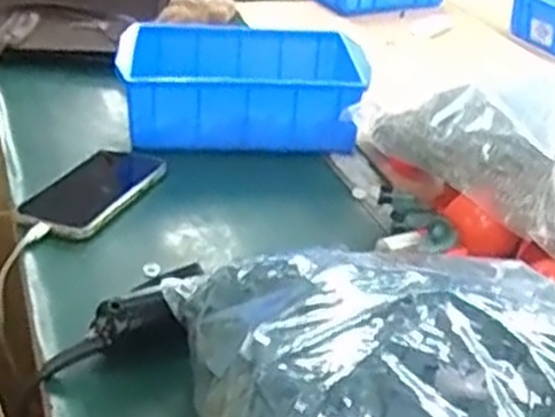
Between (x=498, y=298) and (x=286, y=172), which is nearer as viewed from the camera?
(x=498, y=298)

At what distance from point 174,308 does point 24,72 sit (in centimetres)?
56.3

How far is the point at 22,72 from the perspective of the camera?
1045 mm

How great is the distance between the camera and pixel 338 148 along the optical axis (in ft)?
2.89

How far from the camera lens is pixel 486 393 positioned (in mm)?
427

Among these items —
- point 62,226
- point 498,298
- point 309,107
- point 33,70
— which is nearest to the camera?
point 498,298

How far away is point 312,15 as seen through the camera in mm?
1345

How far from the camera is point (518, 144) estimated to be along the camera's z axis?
686 millimetres

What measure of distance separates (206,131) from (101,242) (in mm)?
184

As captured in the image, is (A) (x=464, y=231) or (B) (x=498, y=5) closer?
(A) (x=464, y=231)

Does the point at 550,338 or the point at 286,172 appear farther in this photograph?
the point at 286,172

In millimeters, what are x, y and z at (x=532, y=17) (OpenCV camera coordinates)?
(369, -275, 1257)

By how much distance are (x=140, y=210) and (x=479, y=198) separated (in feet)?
0.96

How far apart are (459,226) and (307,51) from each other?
0.36m

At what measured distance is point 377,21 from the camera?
1.34 meters

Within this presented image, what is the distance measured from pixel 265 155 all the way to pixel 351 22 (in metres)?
0.53

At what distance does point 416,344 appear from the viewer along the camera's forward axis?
44.0 centimetres

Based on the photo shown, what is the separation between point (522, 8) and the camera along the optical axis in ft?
4.17

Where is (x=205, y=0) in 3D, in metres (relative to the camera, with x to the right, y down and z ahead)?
(-0.088, -0.255, 1.070)

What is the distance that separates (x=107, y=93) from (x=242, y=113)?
0.28 metres

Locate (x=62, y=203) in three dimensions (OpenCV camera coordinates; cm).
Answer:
(-18.4, -0.4, 74.6)

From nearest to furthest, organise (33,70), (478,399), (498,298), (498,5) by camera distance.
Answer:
(478,399) → (498,298) → (33,70) → (498,5)

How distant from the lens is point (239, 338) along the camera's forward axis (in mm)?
481
